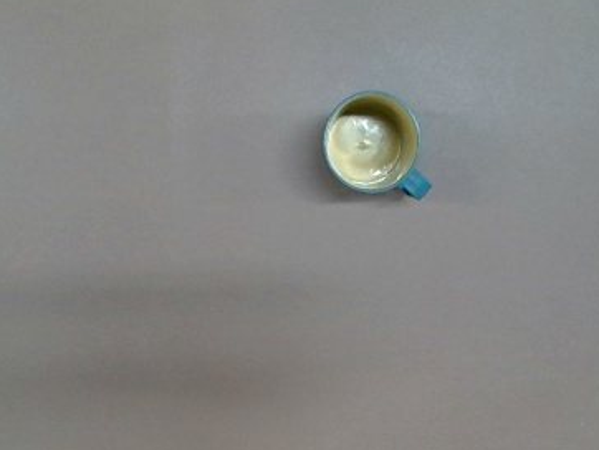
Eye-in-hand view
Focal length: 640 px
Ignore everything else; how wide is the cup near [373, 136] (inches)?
3.5
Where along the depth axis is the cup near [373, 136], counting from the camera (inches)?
24.4
